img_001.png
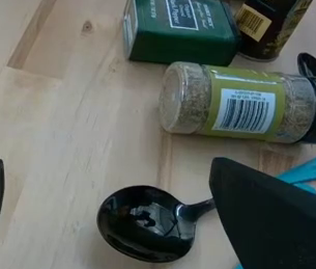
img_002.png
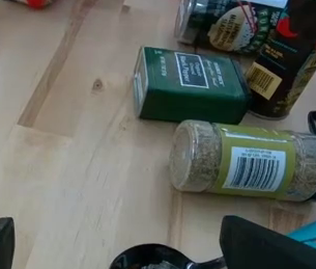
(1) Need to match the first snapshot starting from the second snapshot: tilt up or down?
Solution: down
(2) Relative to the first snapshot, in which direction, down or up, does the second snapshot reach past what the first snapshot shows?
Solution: up
